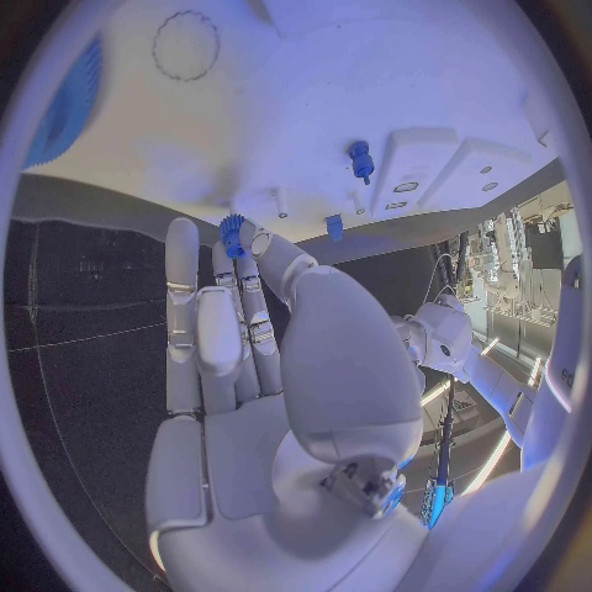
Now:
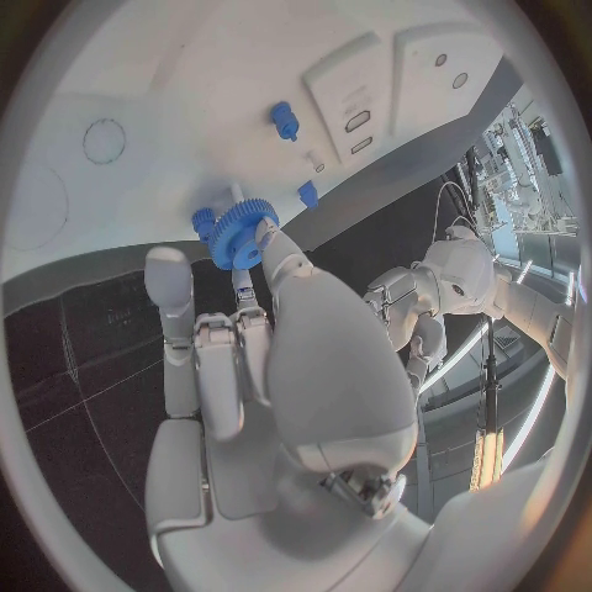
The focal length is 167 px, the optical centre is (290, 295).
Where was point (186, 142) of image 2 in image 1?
[271, 122]
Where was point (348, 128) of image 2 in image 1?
[396, 189]
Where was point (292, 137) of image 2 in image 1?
[365, 178]
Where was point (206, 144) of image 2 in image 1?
[285, 137]
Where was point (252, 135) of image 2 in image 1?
[326, 154]
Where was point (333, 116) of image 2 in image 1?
[394, 176]
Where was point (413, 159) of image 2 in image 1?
[422, 226]
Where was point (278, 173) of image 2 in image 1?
[320, 197]
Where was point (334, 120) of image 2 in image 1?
[392, 179]
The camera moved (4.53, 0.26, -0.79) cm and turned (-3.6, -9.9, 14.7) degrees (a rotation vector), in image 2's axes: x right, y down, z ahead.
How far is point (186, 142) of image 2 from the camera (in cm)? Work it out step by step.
Same point in image 1: (271, 122)
Lens distortion: too large to triangulate
Depth ≈ 7.2 cm
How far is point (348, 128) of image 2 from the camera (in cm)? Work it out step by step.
Same point in image 1: (396, 189)
Lens distortion: too large to triangulate
Depth ≈ 11.1 cm
